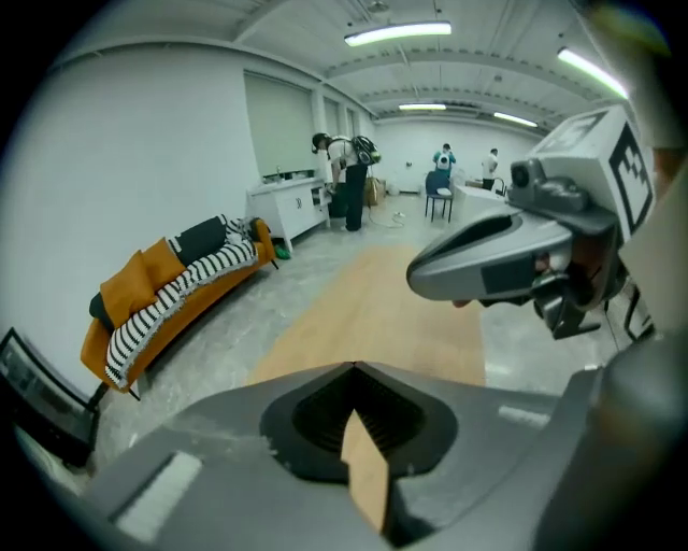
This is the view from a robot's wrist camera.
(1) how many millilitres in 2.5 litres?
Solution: There are 2500 millilitres in 2.5 litres.
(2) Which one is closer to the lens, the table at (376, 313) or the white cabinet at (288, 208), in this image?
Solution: The table.
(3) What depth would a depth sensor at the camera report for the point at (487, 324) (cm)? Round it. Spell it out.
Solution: Eighty-one centimetres.
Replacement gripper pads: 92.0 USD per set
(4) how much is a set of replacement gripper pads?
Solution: 92.0 USD
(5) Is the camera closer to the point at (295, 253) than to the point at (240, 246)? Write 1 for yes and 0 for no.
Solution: 0
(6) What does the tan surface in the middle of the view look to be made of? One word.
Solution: Wood
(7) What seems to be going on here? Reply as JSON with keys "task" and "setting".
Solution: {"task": "people working around a room with hand-held grippers, exact task unclear", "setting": "large white-walled room with furniture"}
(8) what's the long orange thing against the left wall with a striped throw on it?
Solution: a sofa
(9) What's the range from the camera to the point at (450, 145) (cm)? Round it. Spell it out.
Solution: Two hundred eighty-nine centimetres.
